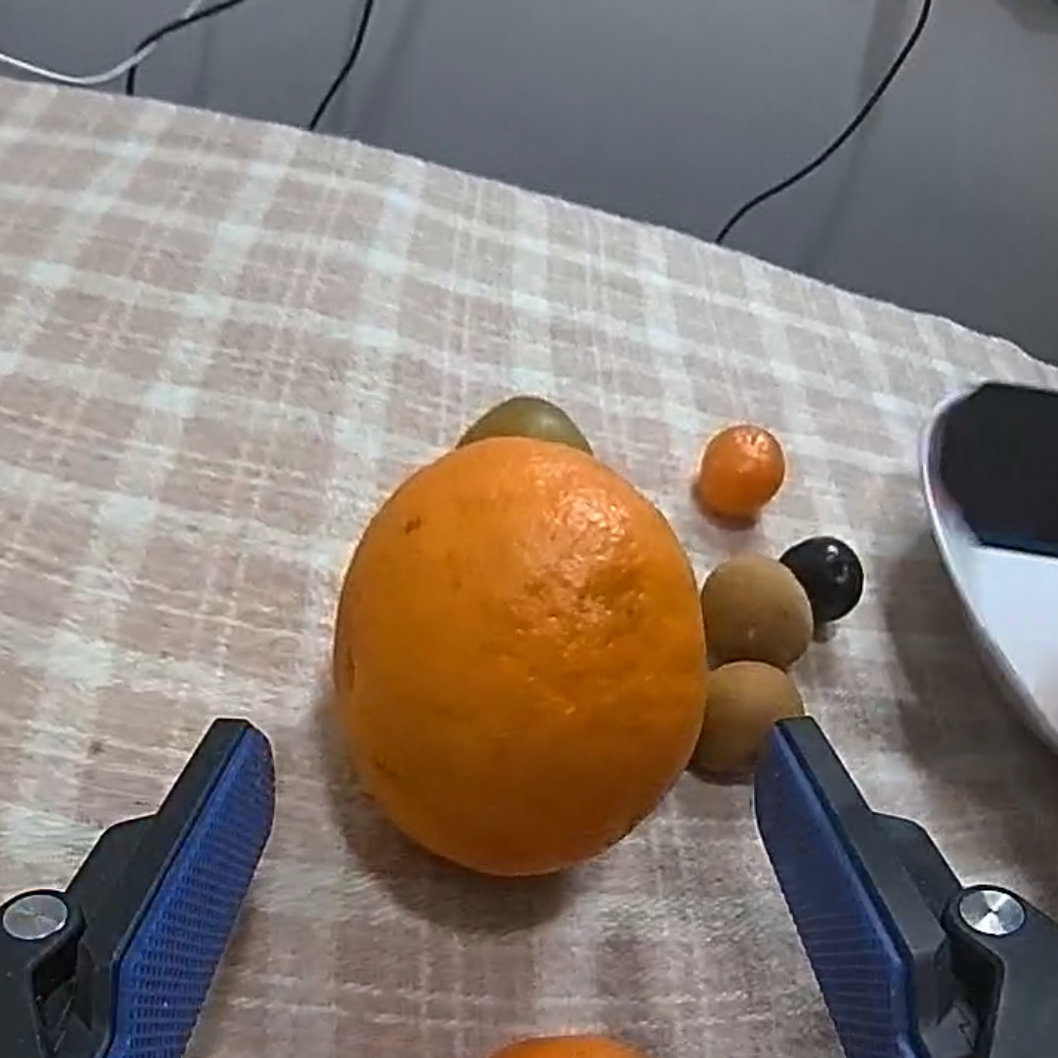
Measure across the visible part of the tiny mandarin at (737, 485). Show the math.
True size ≈ 3.0 cm
Edge pixels: (724, 526), (757, 426)
Apparent size = √((757 − 724)² + (526 − 426)²) = 105 px
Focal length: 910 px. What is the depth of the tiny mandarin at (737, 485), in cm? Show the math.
Distance from the camera = focal length × true size ÷ apparent size = 910 × 3.0 ÷ 105 = 26.0 cm
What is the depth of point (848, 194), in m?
0.52
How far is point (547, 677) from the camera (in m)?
0.12
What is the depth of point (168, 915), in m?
0.08
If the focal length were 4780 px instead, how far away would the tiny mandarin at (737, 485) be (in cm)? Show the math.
Distance from the camera = focal length × true size ÷ apparent size = 4780 × 3.0 ÷ 105 = 136.6 cm
